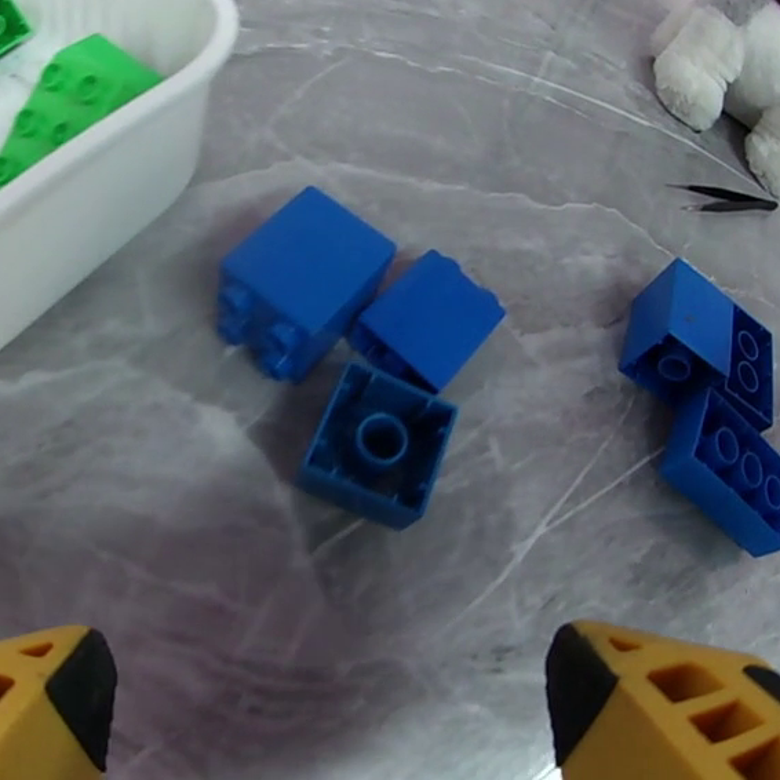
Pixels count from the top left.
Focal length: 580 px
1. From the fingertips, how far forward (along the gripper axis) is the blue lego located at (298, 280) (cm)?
8.3 cm
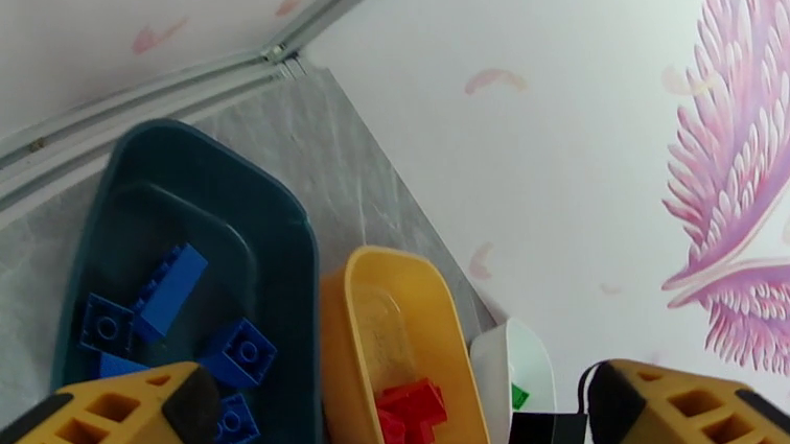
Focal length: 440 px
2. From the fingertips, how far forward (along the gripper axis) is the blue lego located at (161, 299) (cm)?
10.4 cm
